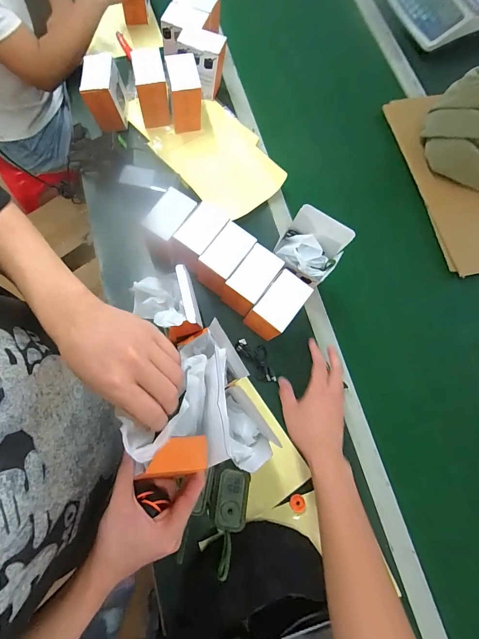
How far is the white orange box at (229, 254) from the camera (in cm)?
61.4
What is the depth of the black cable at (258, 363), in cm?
61.5
